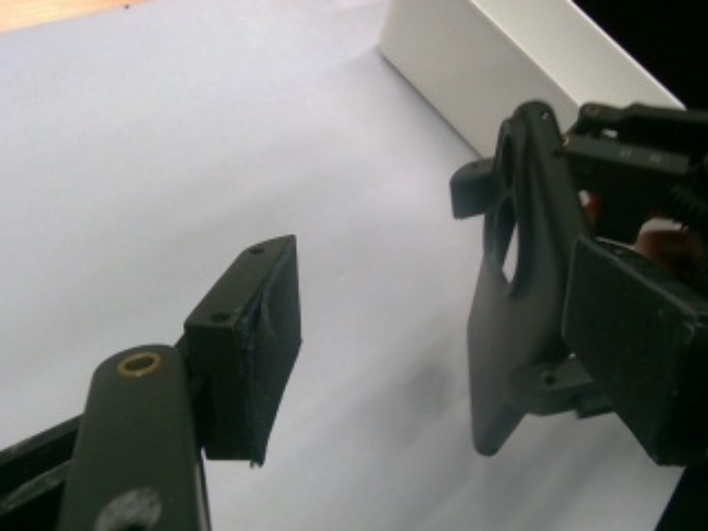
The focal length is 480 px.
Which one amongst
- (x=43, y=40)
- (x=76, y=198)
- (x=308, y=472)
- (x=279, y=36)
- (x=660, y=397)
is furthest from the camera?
(x=279, y=36)

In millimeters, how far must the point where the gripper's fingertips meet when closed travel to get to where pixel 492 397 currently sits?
115

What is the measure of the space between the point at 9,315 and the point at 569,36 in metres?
0.468

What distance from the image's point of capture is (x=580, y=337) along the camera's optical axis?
0.094m

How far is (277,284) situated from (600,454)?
29.7cm

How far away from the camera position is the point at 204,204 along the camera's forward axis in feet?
0.988

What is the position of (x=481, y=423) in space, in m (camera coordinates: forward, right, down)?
(0.221, 0.060, 0.074)

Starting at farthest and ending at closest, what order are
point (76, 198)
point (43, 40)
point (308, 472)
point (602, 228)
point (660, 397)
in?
point (43, 40) > point (76, 198) > point (308, 472) > point (602, 228) > point (660, 397)

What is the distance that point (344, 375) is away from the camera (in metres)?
0.278

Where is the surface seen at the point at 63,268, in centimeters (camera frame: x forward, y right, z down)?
(26.2, -15.2, 0.2)

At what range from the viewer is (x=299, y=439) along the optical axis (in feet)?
0.840

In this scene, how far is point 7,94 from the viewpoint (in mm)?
297

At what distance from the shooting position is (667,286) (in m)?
0.072

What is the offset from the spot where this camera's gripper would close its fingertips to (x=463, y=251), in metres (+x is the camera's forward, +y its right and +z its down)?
(0.230, 0.062, -0.012)

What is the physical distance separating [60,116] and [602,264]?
322 millimetres

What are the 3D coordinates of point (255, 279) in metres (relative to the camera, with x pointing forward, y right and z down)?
(0.088, -0.017, 0.003)

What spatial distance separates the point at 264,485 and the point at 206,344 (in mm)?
194

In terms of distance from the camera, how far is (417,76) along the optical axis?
1.276ft

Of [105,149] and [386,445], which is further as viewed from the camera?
[105,149]

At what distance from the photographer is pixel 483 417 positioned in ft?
0.714

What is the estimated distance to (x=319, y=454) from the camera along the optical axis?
25.5cm

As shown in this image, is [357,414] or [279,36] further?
[279,36]

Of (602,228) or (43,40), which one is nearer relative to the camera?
(602,228)

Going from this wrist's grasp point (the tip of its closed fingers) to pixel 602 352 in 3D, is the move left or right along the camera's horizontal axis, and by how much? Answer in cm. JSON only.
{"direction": "right", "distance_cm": 2.9}

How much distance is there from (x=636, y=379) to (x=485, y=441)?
0.538 feet

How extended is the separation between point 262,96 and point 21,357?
0.727 ft

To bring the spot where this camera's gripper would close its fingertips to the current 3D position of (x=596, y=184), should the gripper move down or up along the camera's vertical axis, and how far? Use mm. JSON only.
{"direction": "up", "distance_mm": 32}
